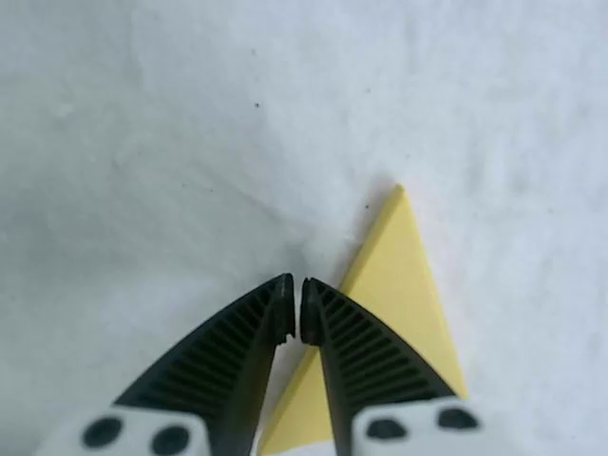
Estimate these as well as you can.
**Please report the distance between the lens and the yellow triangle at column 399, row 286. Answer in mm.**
It's 124 mm away.

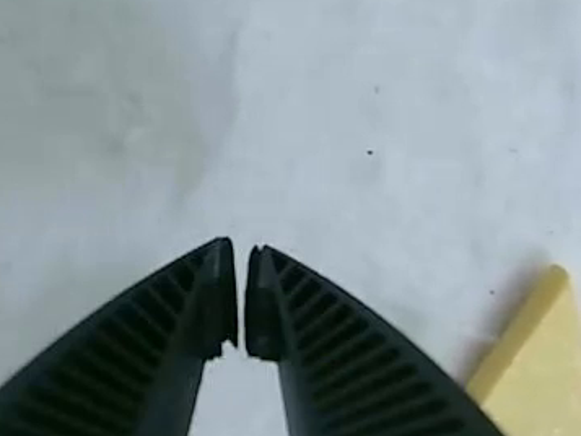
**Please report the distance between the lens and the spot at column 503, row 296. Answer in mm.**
It's 171 mm away.

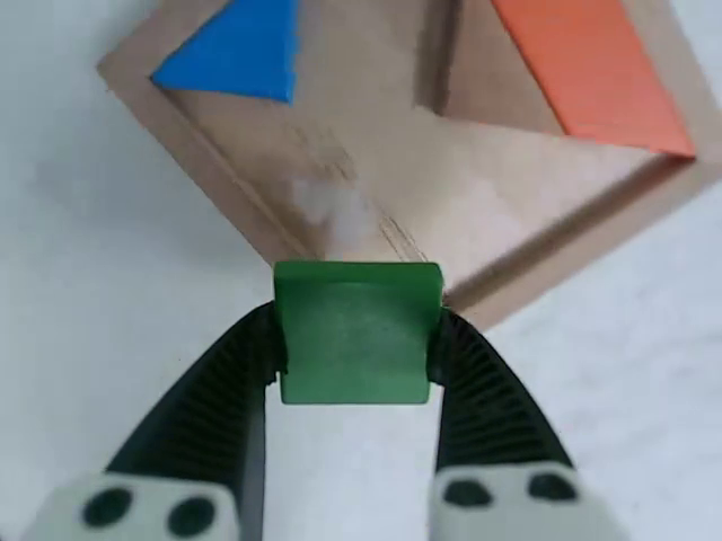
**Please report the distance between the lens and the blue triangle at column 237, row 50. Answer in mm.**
It's 143 mm away.

